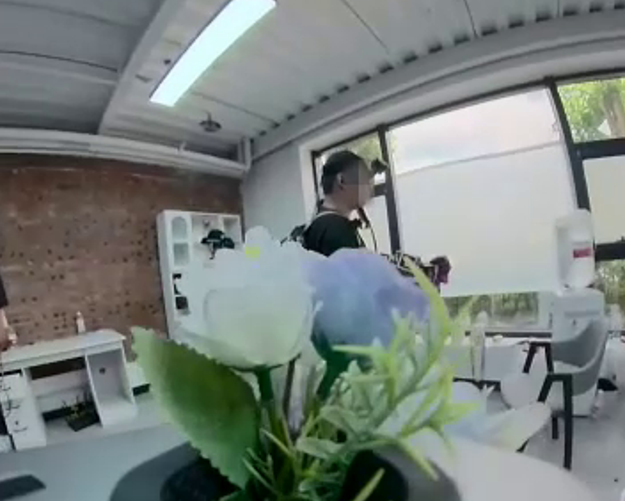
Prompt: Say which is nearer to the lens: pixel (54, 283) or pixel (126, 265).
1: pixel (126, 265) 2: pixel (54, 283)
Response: 2

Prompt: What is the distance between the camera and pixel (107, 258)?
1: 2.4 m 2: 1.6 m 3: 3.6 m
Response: 1

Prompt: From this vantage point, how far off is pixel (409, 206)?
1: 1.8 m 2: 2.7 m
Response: 2

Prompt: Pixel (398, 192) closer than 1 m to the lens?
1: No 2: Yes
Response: 1

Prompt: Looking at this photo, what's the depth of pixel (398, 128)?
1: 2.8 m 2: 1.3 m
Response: 1

